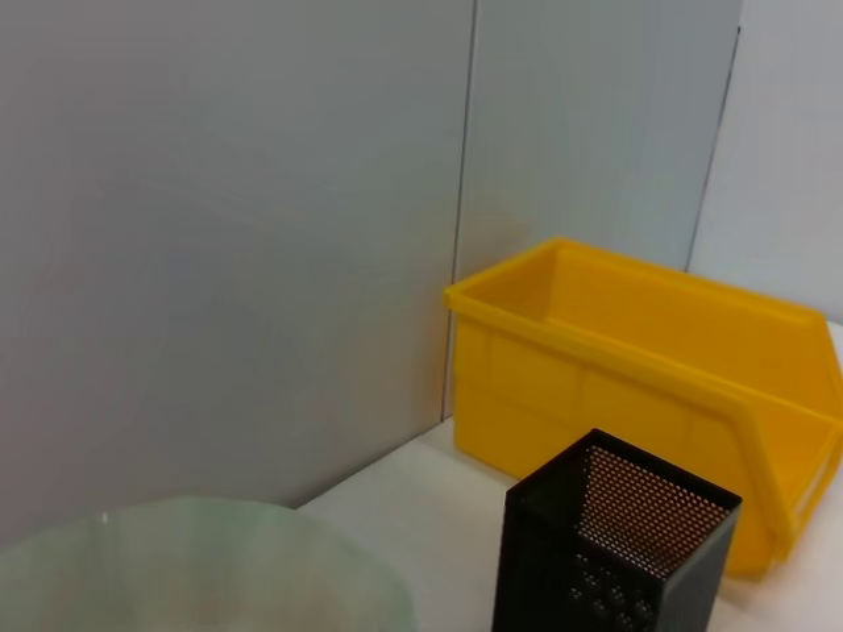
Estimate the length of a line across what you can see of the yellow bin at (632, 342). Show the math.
Physical span ≈ 25.9 cm
Edge pixels: (446, 288), (832, 476)
Span in pixels = sqrt((832 - 446)^2 + (476 - 288)^2) = 429 px
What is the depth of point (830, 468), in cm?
49.3
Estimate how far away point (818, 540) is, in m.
0.479
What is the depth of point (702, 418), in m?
0.412
